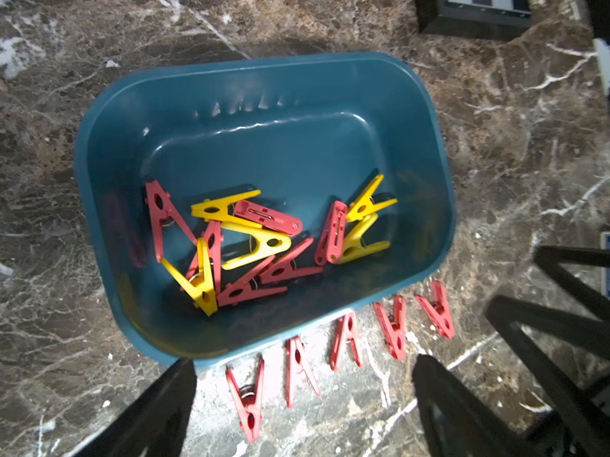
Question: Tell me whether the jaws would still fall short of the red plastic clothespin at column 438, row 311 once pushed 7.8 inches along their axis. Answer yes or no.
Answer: no

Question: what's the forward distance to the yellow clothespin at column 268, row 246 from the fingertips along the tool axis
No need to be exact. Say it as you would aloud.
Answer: five inches

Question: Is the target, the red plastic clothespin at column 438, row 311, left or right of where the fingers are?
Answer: right

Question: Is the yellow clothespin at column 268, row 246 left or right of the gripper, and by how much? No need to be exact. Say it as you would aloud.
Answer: left by one inch

